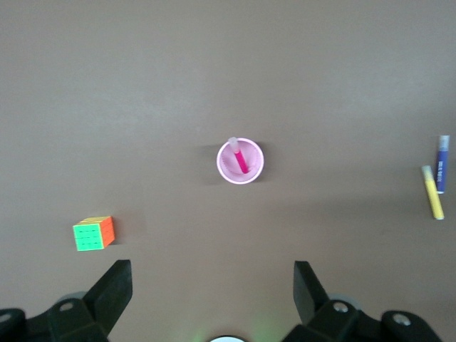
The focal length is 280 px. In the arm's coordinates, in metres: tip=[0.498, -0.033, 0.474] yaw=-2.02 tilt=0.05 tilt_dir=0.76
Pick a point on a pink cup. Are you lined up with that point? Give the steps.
Pink cup: at (226, 172)
Going straight down, the gripper lands at: (236, 186)
Gap right in the image: about -0.017 m
Gap up in the image: about 0.035 m
Image right, in the arm's axes = (cos(yaw), sin(yaw)) = (cos(-2.02), sin(-2.02)) = (-0.434, -0.901)
Image up, in the arm's axes = (-sin(yaw), cos(yaw)) = (0.901, -0.434)
Move = gap right * image right + gap up * image up = -0.017 * (-0.434, -0.901) + 0.035 * (0.901, -0.434) = (0.039, 0.000) m
Target = tip + move = (0.498, -0.033) + (0.039, 0.000) = (0.537, -0.033) m
Distance to move = sqrt(0.039^2 + 0.000^2) = 0.039 m
Lined up (within 0.02 m)? 0.039 >= 0.02, so no
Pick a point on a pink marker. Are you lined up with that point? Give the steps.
Pink marker: at (233, 142)
Going straight down, the gripper lands at: (236, 186)
Gap right in the image: about 0.000 m
Gap up in the image: about 0.097 m
Image right, in the arm's axes = (cos(yaw), sin(yaw)) = (cos(-2.02), sin(-2.02)) = (-0.434, -0.901)
Image up, in the arm's axes = (-sin(yaw), cos(yaw)) = (0.901, -0.434)
Move = gap right * image right + gap up * image up = 0.000 * (-0.434, -0.901) + 0.097 * (0.901, -0.434) = (0.087, -0.042) m
Target = tip + move = (0.498, -0.033) + (0.087, -0.042) = (0.585, -0.075) m
Distance to move = sqrt(0.087^2 + (-0.042)^2) = 0.097 m
Lined up (within 0.02 m)? 0.097 >= 0.02, so no
